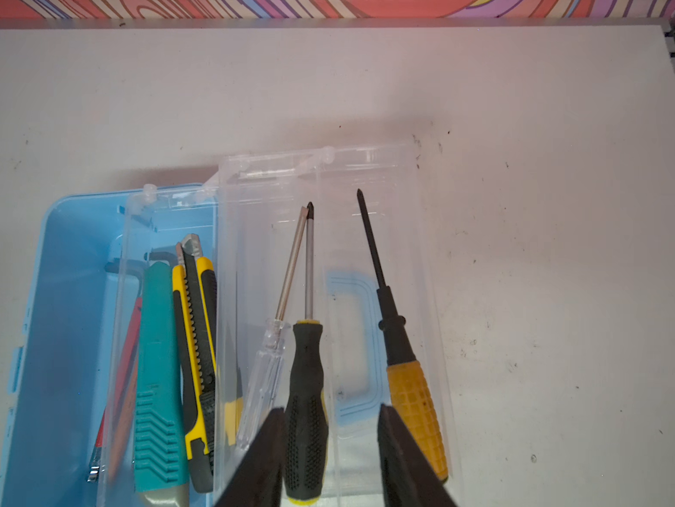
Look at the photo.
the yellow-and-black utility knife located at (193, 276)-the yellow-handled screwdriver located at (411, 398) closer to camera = the yellow-handled screwdriver
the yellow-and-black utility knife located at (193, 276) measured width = 0.023 m
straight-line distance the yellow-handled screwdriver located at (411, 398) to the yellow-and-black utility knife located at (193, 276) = 0.172 m
